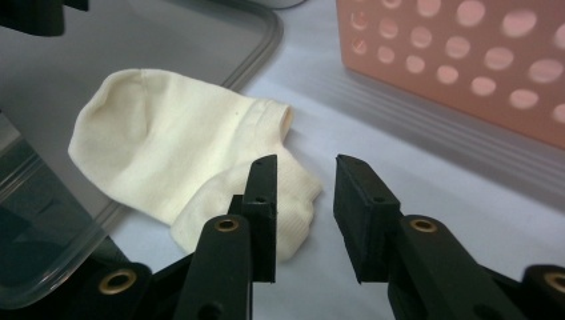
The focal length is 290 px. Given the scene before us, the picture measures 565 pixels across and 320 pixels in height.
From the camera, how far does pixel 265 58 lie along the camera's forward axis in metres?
0.193

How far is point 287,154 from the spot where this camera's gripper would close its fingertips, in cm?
2.2

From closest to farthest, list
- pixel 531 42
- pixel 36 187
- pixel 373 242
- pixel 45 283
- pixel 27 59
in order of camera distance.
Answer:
pixel 373 242 → pixel 531 42 → pixel 45 283 → pixel 36 187 → pixel 27 59

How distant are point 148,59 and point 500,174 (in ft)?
0.764

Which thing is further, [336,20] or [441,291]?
[336,20]

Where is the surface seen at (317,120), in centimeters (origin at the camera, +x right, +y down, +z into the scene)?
(2.0, -2.2, 16.1)

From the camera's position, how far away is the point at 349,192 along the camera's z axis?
0.283 feet

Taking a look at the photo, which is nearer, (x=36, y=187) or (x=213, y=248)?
(x=213, y=248)

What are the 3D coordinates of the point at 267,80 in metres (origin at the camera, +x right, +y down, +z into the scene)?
(-0.009, -0.051, 0.183)

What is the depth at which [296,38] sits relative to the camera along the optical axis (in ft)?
0.647

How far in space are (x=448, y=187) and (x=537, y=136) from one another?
0.043 m

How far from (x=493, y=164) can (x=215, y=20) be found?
8.19 inches

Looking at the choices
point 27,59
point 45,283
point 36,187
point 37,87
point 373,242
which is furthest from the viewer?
point 27,59

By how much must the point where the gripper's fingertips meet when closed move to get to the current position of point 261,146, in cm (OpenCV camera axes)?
(-1.8, -1.5, 2.3)

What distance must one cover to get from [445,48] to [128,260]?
0.175 m

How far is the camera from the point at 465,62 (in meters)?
0.118

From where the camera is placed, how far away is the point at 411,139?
0.144 m

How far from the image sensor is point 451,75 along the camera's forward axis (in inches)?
5.03

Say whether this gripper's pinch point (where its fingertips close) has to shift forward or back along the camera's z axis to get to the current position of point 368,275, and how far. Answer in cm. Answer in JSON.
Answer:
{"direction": "back", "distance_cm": 3.5}

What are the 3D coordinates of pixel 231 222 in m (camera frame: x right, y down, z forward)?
(-0.012, 0.014, 0.068)

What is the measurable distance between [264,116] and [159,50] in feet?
0.426

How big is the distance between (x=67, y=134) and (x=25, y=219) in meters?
0.060

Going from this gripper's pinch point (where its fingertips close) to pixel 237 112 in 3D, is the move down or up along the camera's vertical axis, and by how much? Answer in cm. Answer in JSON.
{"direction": "up", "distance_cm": 3.5}

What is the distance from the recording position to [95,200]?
0.163 meters

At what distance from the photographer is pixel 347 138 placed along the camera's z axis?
15.2cm

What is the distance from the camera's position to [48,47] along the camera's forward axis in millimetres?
257

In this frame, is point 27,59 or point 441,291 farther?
point 27,59
